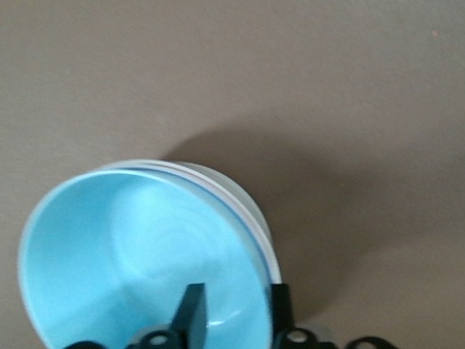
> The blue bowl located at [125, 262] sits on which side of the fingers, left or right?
left
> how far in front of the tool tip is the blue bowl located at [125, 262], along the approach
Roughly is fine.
4 centimeters
